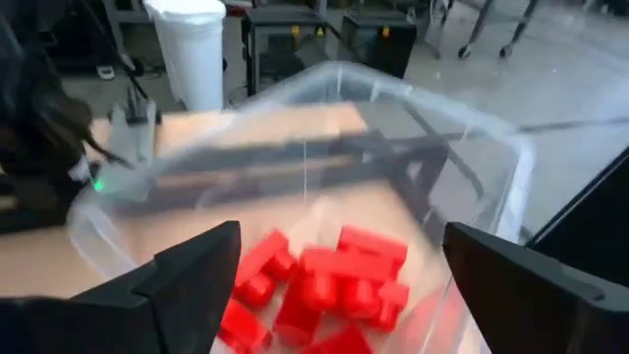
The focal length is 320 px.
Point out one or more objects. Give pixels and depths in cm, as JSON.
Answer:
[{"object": "red bin", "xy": [334, 285], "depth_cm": 24.4}]

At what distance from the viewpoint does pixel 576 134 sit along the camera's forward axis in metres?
2.293

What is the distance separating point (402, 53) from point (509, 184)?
221.4 centimetres

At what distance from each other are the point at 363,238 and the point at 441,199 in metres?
0.100

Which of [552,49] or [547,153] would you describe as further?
[552,49]

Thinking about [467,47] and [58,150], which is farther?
[467,47]

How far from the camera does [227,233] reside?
0.305ft

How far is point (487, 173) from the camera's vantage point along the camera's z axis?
25.7 cm

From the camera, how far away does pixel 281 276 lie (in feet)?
0.890

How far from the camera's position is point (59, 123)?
0.823 feet

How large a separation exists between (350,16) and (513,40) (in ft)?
7.518

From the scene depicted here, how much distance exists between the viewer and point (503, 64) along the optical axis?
3.146 meters

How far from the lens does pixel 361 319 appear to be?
253mm

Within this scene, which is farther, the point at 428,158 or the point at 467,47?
the point at 467,47

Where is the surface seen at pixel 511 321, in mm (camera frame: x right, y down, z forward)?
(47, 35, 76)

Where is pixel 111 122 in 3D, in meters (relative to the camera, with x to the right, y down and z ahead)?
(-0.260, -0.070, 0.397)

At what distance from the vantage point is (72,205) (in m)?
0.301

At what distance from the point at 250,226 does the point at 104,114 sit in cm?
190.0
